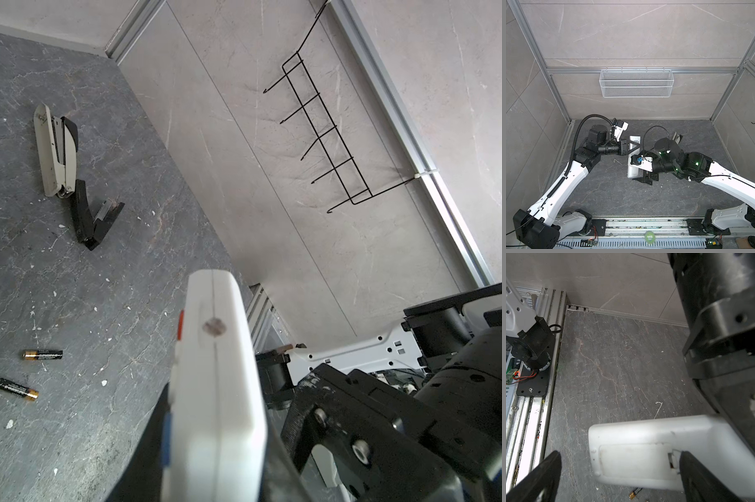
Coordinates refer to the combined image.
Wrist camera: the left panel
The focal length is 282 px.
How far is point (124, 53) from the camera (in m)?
0.763
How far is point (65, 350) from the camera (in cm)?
37.1
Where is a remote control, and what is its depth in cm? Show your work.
Pixel: (213, 368)
Opposite edges: (168, 385), (260, 387)
Apparent size = √((260 - 168)² + (387 - 385)²) = 92 px
Physical size ≈ 2.1 cm
Depth = focal length · physical size / apparent size = 282 · 2.1 / 92 = 6.4 cm
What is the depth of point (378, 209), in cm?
64.9
